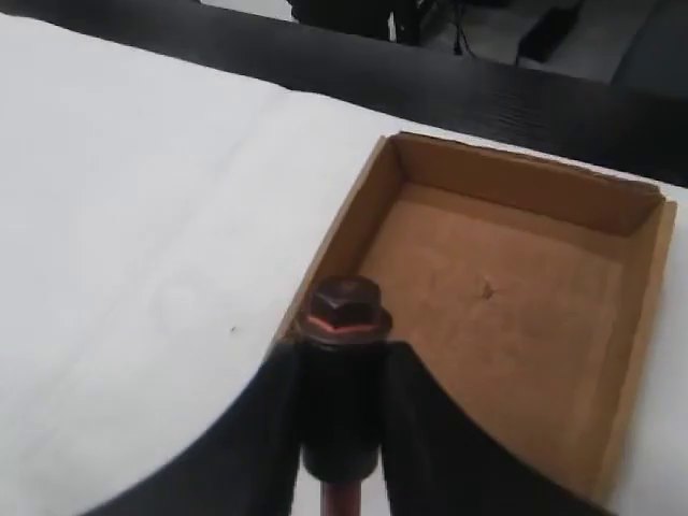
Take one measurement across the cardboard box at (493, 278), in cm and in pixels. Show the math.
Physical span: about 15.8 cm
Edges: (344, 205), (644, 353)
Span in pixels = sqrt((644 - 344)^2 + (353 - 205)^2) = 335 px
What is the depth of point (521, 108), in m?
0.359
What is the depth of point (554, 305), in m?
0.281
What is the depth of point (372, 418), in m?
0.109
